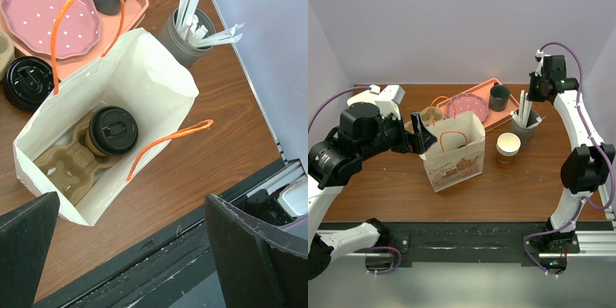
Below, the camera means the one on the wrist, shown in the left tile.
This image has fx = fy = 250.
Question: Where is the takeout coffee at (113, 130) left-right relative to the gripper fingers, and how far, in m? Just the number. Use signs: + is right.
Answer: -0.041

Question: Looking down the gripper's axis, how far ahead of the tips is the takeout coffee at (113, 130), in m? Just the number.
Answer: 0.233

